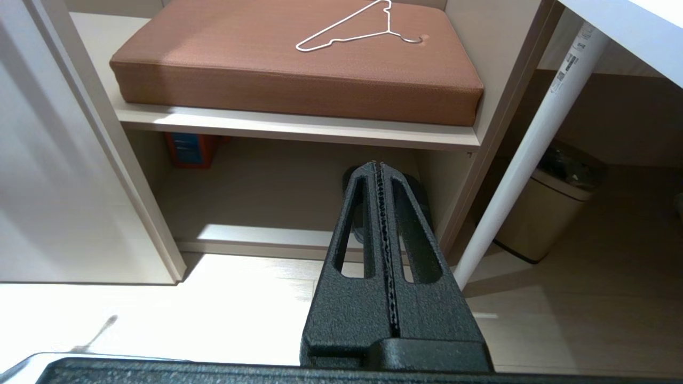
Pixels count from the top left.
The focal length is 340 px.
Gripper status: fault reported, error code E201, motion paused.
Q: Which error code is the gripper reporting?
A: The gripper is reporting error code E201.
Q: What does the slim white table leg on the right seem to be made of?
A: It seems to be made of painted metal.
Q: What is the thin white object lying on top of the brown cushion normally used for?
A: Hanging up clothes
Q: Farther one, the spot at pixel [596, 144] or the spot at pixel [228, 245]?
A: The spot at pixel [596, 144]
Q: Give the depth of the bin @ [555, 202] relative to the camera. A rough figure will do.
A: 83 cm
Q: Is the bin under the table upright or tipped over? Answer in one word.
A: Upright
